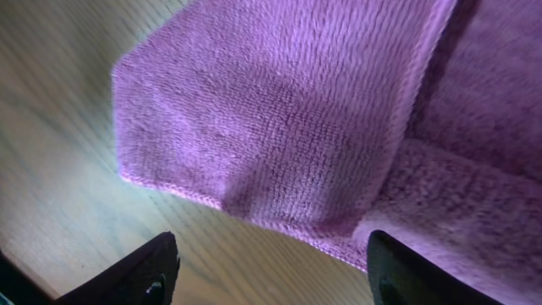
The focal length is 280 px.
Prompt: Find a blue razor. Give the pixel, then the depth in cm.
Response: I can't spot any blue razor.

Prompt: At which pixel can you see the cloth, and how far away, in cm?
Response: column 279, row 111, 10.6 cm

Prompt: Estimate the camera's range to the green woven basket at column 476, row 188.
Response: No green woven basket in view, so I can't say.

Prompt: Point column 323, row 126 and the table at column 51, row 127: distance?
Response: That's roughly 17.5 cm.

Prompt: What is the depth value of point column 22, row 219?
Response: Maybe 22.9 cm.

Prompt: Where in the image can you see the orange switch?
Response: I'd need a view that shows the orange switch, and this one doesn't.

